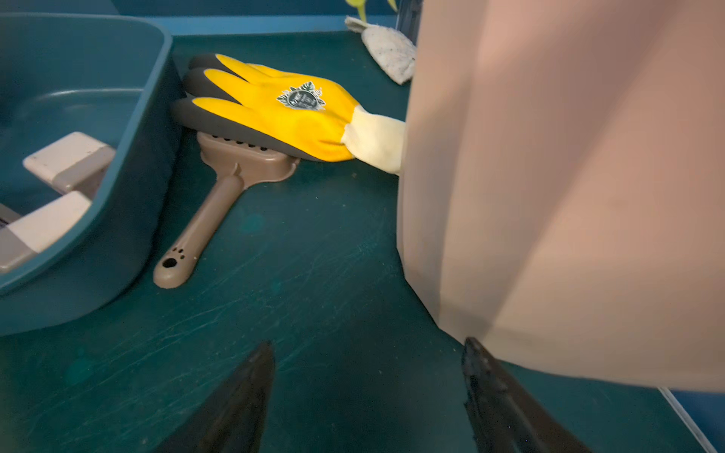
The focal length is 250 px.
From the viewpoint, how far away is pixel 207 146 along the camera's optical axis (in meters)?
0.22

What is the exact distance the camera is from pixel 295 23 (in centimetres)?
40.0

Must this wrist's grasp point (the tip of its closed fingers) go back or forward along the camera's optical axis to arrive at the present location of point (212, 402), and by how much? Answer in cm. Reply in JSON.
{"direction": "back", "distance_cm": 2.8}

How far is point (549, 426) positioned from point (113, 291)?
21.7 cm

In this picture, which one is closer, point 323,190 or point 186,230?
point 186,230

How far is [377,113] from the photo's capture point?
309 mm

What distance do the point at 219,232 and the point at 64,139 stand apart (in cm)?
13.8

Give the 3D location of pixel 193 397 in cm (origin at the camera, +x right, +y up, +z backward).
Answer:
(-9.3, -9.4, -14.1)

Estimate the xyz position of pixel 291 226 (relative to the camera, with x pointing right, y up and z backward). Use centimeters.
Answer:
(-5.8, -0.8, -20.9)

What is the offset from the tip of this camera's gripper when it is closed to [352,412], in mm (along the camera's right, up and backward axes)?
(-6, -55, -51)

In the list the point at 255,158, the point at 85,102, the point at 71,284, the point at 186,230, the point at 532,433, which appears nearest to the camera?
the point at 532,433

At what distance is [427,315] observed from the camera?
0.18 metres

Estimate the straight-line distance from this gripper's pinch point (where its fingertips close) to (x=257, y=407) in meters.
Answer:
0.04

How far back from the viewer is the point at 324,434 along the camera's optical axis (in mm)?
139

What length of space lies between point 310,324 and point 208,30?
16.38 inches

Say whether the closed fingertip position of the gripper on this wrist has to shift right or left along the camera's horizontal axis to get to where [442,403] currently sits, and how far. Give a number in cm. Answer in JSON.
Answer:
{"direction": "right", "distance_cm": 4.8}

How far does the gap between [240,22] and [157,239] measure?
33.9 cm

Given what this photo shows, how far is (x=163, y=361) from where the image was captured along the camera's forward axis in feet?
0.49

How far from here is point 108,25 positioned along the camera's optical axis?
0.23m

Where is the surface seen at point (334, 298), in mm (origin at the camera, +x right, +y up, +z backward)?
(-19, -54, -180)

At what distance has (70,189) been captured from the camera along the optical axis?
17.8 cm

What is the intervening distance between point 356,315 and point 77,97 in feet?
1.11

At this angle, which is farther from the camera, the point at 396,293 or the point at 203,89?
the point at 203,89

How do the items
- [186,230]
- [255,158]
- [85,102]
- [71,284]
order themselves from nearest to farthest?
[71,284] → [186,230] → [255,158] → [85,102]

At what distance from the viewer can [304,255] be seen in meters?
0.20

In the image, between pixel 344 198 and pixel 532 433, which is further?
pixel 344 198

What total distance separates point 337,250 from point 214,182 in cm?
12.4
